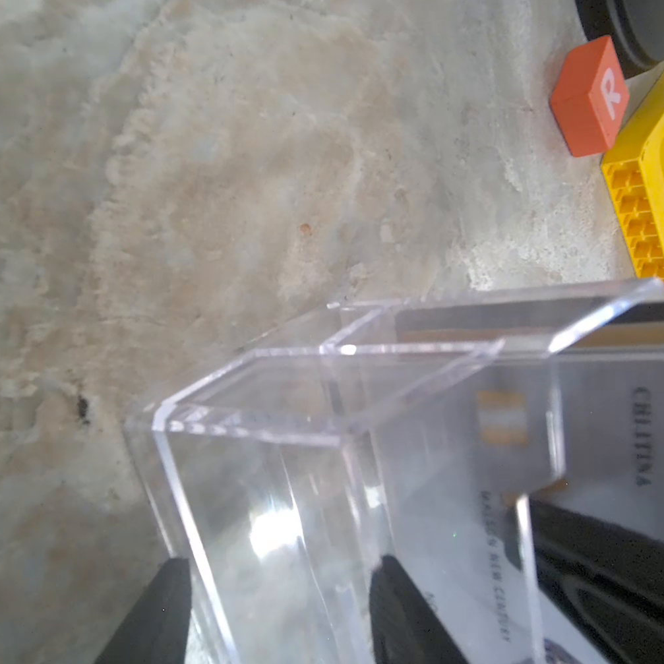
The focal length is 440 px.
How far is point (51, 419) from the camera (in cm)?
8.1
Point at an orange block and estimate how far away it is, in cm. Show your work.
Pixel: (591, 93)
Opposite edges: (573, 49), (606, 150)
Size in pixels = √((606 − 573)² + (150 − 49)²) = 106 px
Actual size ≈ 4.4 cm
Distance = focal length × actual size ÷ size in pixels = 440 × 4.4 ÷ 106 = 18.3 cm
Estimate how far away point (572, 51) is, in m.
0.20
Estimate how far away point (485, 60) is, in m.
0.16
